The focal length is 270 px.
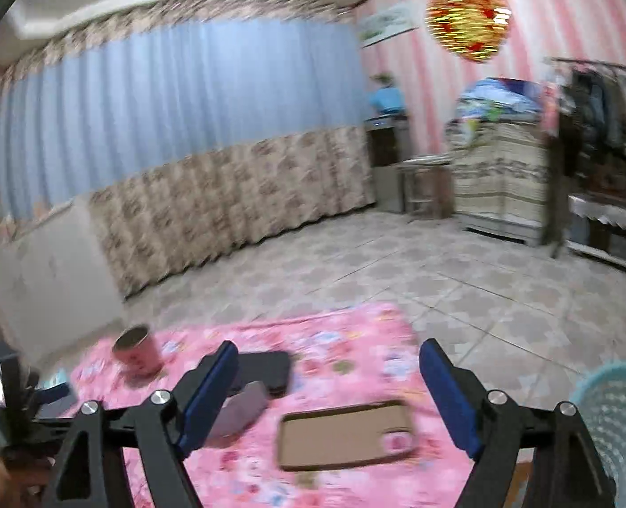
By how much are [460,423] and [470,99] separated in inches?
87.09

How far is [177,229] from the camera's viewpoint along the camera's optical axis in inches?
85.51

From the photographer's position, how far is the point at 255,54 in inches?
82.64

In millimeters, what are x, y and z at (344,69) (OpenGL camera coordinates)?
(318, 2076, -2570)

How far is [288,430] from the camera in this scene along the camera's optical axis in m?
0.268

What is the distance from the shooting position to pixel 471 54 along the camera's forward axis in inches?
64.02

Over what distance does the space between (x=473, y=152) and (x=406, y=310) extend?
131.0 centimetres

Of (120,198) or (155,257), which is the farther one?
(155,257)

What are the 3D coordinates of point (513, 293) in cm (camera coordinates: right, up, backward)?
(100.7, -18.8, -110.8)

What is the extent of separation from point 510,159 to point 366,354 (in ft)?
5.944

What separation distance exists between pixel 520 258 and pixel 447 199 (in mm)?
1090

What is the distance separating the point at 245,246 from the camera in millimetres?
2625

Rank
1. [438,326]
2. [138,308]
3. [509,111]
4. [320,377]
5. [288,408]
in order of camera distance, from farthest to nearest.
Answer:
[138,308] → [509,111] → [438,326] → [320,377] → [288,408]

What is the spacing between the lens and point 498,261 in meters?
1.432

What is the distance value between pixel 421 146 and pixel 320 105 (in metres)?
1.133

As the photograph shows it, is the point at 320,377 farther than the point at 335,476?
Yes

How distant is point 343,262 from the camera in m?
1.858

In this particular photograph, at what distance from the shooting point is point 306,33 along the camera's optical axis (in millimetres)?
2253

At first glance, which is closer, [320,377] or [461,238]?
[320,377]

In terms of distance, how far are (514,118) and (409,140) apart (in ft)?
4.442

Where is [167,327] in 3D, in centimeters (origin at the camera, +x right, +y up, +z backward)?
(-89.3, -43.3, -147.1)

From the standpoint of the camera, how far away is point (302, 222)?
9.254 feet

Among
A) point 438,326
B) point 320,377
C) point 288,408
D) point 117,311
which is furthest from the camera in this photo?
point 117,311
